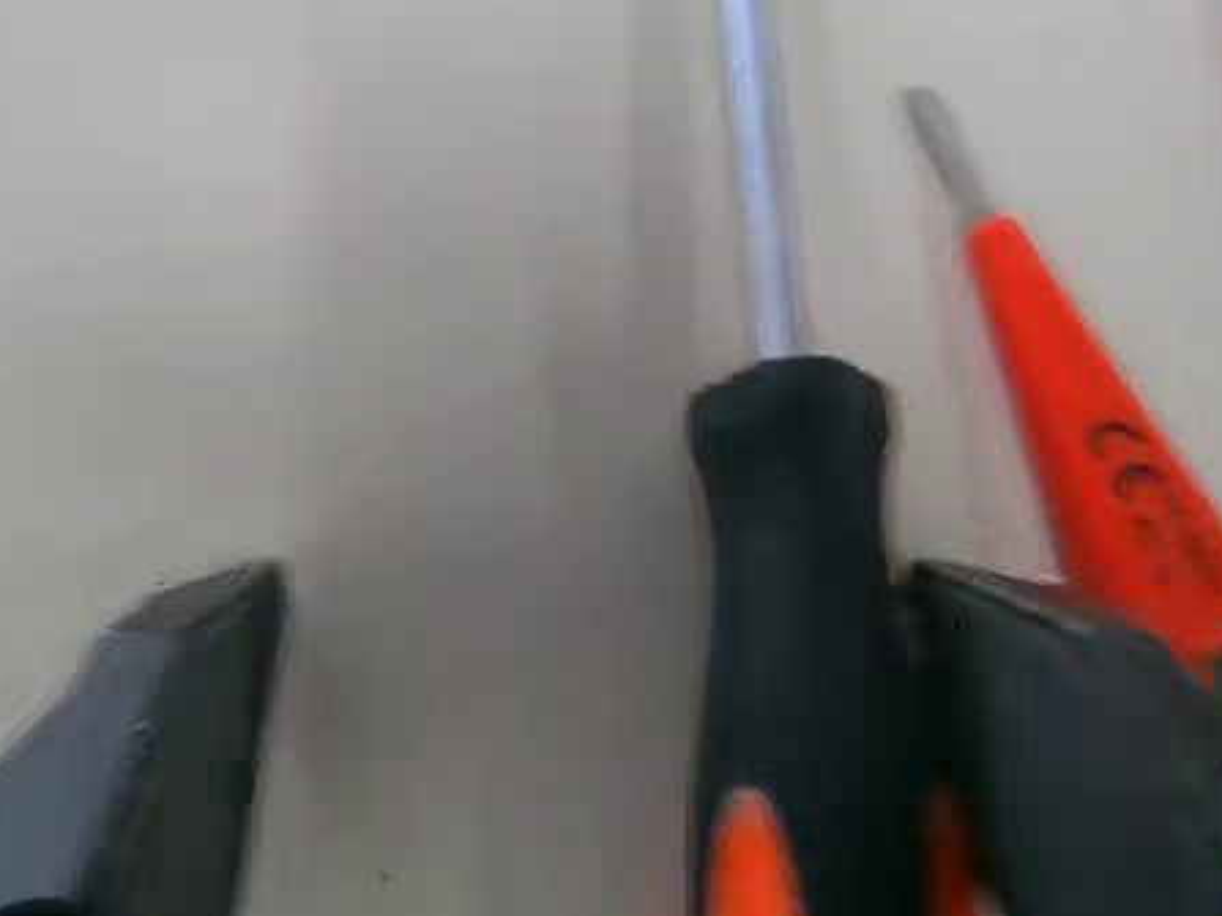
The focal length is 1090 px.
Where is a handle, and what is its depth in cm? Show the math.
Position in the image: (805, 761)
Endpoints: (695, 768), (924, 754)
Apparent span = √((924 − 695)² + (768 − 754)²) = 229 px
True span ≈ 1.9 cm
Depth = focal length × true span / apparent span = 1090 × 1.9 / 229 = 9.0 cm
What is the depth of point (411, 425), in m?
0.109
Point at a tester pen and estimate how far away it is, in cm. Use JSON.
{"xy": [1127, 501], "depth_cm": 10.8}
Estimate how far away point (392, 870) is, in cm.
9.7
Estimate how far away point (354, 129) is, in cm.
11.5
